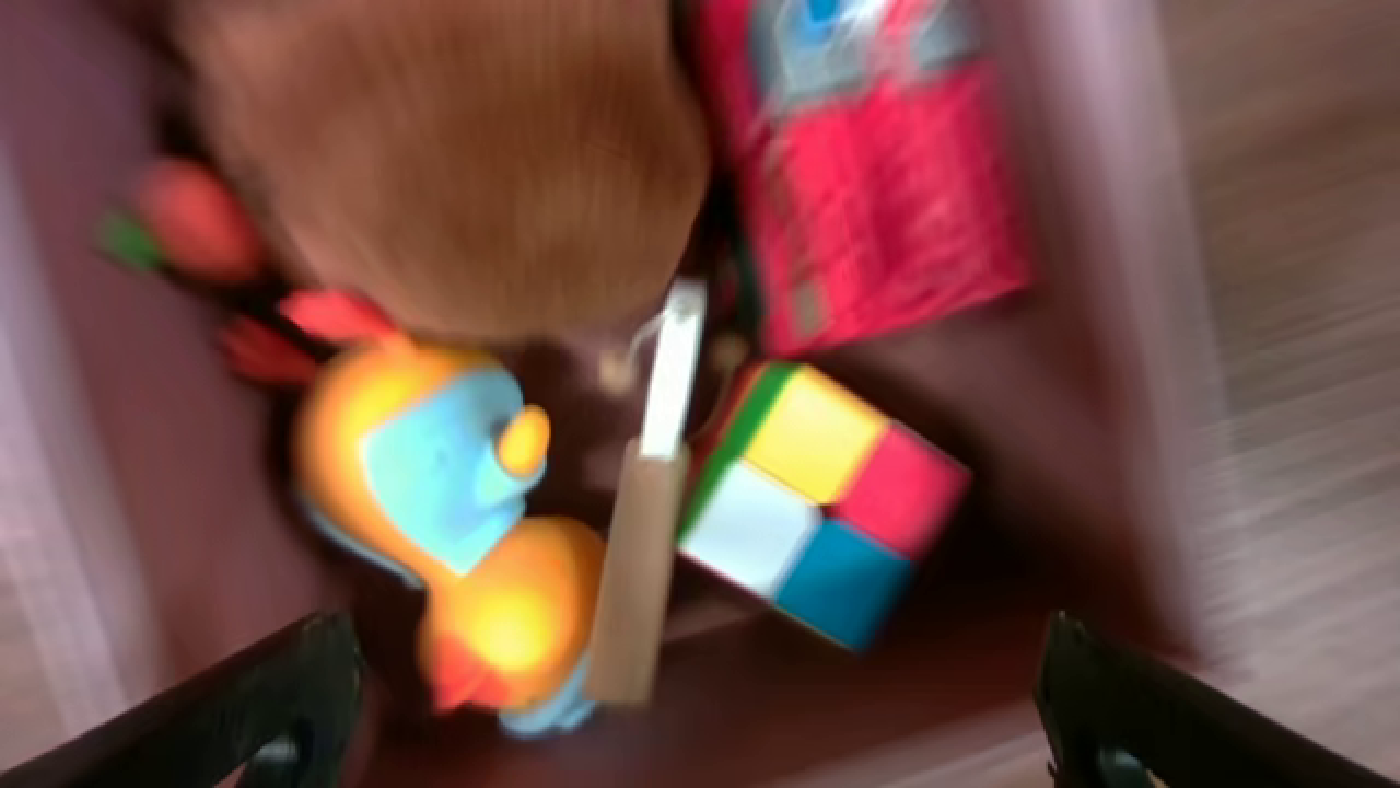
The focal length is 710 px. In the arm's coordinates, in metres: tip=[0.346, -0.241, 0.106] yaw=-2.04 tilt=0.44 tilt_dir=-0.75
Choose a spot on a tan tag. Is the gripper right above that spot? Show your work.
Tan tag: pixel (642, 548)
Going straight down, the gripper lands at: (658, 538)
Gap right in the image: about -0.004 m
Gap up in the image: about -0.002 m
Image right, in the arm's axes = (cos(yaw), sin(yaw)) = (cos(-2.04), sin(-2.04)) = (-0.452, -0.892)
Image up, in the arm's axes = (-sin(yaw), cos(yaw)) = (0.892, -0.452)
Move = gap right * image right + gap up * image up = -0.004 * (-0.452, -0.892) + (-0.002) * (0.892, -0.452) = (0.000, 0.004) m
Target = tip + move = (0.346, -0.241) + (0.000, 0.004) = (0.346, -0.237) m
Distance to move = sqrt(0.000^2 + 0.004^2) = 0.004 m
Lined up (within 0.02 m)? 0.004 < 0.02, so yes
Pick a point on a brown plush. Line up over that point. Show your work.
Brown plush: pixel (436, 154)
Going straight down, the gripper lands at: (658, 538)
Gap right in the image: about -0.040 m
Gap up in the image: about 0.073 m
Image right, in the arm's axes = (cos(yaw), sin(yaw)) = (cos(-2.04), sin(-2.04)) = (-0.452, -0.892)
Image up, in the arm's axes = (-sin(yaw), cos(yaw)) = (0.892, -0.452)
Move = gap right * image right + gap up * image up = -0.040 * (-0.452, -0.892) + 0.073 * (0.892, -0.452) = (0.083, 0.003) m
Target = tip + move = (0.346, -0.241) + (0.083, 0.003) = (0.429, -0.238) m
Distance to move = sqrt(0.083^2 + 0.003^2) = 0.083 m
Lined up already (within 0.02 m)? 0.083 >= 0.02, so no
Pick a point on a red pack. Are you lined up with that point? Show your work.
Red pack: pixel (876, 163)
Going straight down, the gripper lands at: (658, 538)
Gap right in the image: about 0.040 m
Gap up in the image: about 0.078 m
Image right, in the arm's axes = (cos(yaw), sin(yaw)) = (cos(-2.04), sin(-2.04)) = (-0.452, -0.892)
Image up, in the arm's axes = (-sin(yaw), cos(yaw)) = (0.892, -0.452)
Move = gap right * image right + gap up * image up = 0.040 * (-0.452, -0.892) + 0.078 * (0.892, -0.452) = (0.051, -0.071) m
Target = tip + move = (0.346, -0.241) + (0.051, -0.071) = (0.397, -0.312) m
Distance to move = sqrt(0.051^2 + (-0.071)^2) = 0.087 m
Lined up (within 0.02 m)? 0.087 >= 0.02, so no
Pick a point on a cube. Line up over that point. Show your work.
Cube: pixel (821, 502)
Going straight down, the gripper lands at: (658, 538)
Gap right in the image: about 0.036 m
Gap up in the image: about 0.008 m
Image right, in the arm's axes = (cos(yaw), sin(yaw)) = (cos(-2.04), sin(-2.04)) = (-0.452, -0.892)
Image up, in the arm's axes = (-sin(yaw), cos(yaw)) = (0.892, -0.452)
Move = gap right * image right + gap up * image up = 0.036 * (-0.452, -0.892) + 0.008 * (0.892, -0.452) = (-0.009, -0.036) m
Target = tip + move = (0.346, -0.241) + (-0.009, -0.036) = (0.337, -0.277) m
Distance to move = sqrt((-0.009)^2 + (-0.036)^2) = 0.037 m
Lined up already (within 0.02 m)? 0.037 >= 0.02, so no
